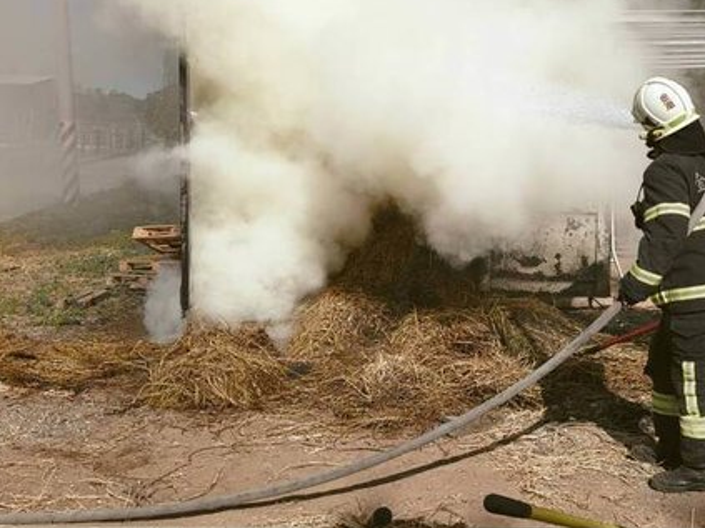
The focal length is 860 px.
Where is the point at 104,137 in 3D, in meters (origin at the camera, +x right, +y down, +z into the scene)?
(-13.44, -7.01, 49.22)

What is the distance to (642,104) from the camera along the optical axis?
13.2 ft

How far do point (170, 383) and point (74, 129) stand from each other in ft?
54.2

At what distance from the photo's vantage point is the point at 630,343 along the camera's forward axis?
6.66 meters

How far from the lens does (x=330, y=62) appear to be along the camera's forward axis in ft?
20.4

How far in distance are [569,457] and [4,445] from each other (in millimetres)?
3041

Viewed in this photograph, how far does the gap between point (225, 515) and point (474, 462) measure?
1.30 meters

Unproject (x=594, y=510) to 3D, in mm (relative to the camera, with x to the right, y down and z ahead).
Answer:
(1121, 1143, 3942)

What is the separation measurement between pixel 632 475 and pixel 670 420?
345 millimetres

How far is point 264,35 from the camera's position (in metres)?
6.30

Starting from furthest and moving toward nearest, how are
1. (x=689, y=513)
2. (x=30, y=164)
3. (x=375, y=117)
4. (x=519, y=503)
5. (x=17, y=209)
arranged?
(x=30, y=164), (x=17, y=209), (x=375, y=117), (x=689, y=513), (x=519, y=503)

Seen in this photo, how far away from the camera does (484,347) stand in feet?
20.4

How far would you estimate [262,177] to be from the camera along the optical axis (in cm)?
659

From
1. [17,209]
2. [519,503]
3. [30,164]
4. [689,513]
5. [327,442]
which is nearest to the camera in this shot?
[519,503]

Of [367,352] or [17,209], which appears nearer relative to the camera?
[367,352]

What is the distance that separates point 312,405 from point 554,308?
95.9 inches

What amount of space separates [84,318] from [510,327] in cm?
408

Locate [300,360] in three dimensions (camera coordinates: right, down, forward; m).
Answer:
(-0.35, 0.69, 6.31)

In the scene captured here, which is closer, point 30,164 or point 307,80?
point 307,80

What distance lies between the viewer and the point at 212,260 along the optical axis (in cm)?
664

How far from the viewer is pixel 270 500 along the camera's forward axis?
4.14 metres

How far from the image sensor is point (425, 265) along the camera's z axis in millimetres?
7132
